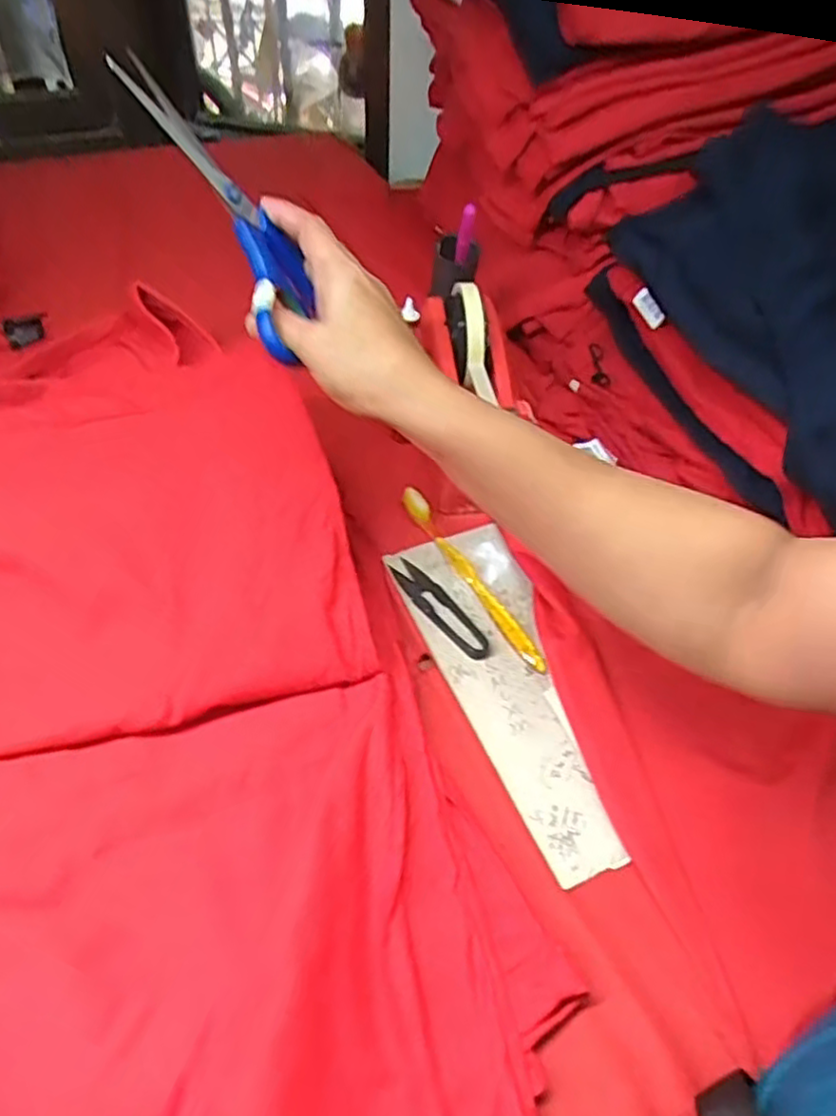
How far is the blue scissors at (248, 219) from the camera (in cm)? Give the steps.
Edges: (127, 53), (300, 365)
Real size parallel to the image plane ≈ 19.4 cm
Apparent size = sqrt((300 - 127)^2 + (365 - 53)^2) = 357 px
Focal length ≈ 720 px
Depth = focal length * real size / apparent size = 720 * 19.4 / 357 = 39.1 cm
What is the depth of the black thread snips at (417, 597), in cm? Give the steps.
Edges: (391, 565), (486, 659)
Real size parallel to the image plane ≈ 9.5 cm
Apparent size = sqrt((486 - 391)^2 + (659 - 565)^2) = 134 px
Depth = focal length * real size / apparent size = 720 * 9.5 / 134 = 51.0 cm
